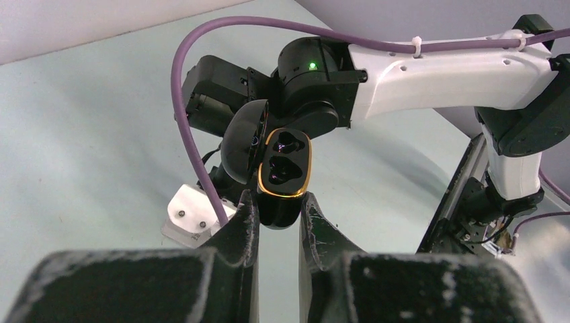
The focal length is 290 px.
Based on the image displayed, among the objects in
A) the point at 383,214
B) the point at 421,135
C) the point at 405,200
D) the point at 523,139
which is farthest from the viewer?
the point at 421,135

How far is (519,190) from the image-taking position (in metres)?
0.458

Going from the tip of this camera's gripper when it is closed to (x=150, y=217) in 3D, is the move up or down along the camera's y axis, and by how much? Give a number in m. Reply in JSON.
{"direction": "down", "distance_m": 0.059}

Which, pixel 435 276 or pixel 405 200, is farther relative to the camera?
pixel 405 200

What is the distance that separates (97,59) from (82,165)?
0.229m

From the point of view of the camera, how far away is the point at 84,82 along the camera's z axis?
1.613ft

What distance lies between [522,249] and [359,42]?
627 mm

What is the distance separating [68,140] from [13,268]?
0.602 ft

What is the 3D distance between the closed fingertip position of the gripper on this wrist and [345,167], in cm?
44.3

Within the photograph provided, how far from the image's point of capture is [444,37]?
29.65 inches

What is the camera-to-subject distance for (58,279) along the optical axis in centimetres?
3.3

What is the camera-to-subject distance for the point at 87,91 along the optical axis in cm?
48.4

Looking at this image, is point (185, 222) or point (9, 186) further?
point (9, 186)

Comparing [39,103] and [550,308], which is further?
[550,308]

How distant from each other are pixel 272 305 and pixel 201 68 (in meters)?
0.223

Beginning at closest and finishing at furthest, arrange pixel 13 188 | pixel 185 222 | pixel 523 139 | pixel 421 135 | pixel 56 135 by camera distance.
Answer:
1. pixel 185 222
2. pixel 523 139
3. pixel 13 188
4. pixel 56 135
5. pixel 421 135

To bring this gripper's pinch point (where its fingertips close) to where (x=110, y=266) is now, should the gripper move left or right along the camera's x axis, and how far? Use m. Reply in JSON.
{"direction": "left", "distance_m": 0.019}

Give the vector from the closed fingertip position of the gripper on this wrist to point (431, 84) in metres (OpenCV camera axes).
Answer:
(0.131, -0.088, 0.108)

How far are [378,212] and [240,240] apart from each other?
0.497 meters

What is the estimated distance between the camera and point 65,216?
37.2cm

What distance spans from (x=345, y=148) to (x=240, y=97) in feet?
1.271

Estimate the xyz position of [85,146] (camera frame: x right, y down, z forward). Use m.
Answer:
(-0.304, -0.023, 0.432)

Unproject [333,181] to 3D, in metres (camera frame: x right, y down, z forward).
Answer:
(0.088, 0.037, 0.548)

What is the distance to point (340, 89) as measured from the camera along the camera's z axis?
0.797 feet

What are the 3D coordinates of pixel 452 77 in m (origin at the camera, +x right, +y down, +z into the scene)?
(0.146, -0.074, 0.254)

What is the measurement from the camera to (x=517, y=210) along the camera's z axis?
0.513m

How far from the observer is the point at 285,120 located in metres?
0.262
